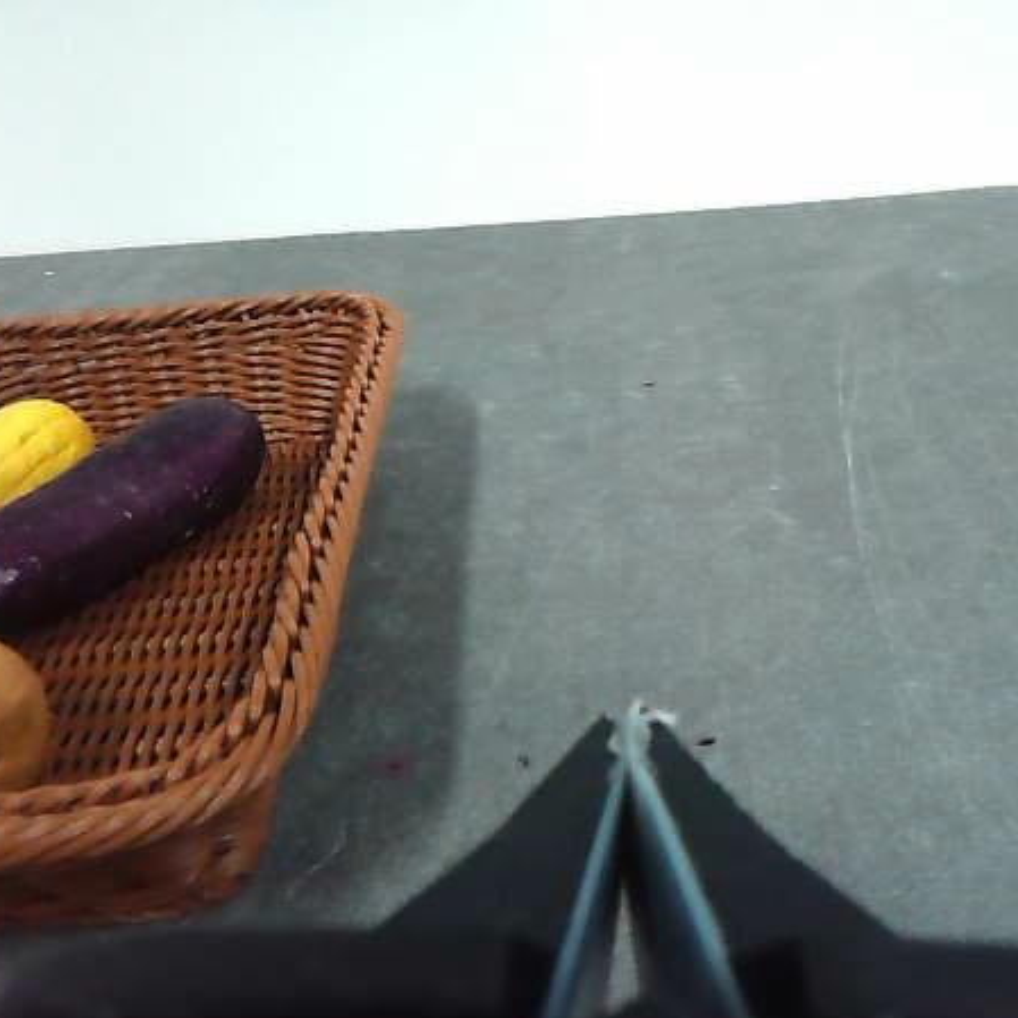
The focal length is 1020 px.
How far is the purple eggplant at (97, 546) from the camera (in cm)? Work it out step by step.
Physical size ~ 3.8 cm
Opposite edges: (57, 478), (119, 584)
Size in pixels = sqrt((119 - 57)**2 + (584 - 478)**2) = 123 px
Depth = focal length * physical size / size in pixels = 1020 * 3.8 / 123 = 31.5 cm
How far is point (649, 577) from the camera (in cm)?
36.8
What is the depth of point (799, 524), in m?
0.39
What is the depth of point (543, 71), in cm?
66.9
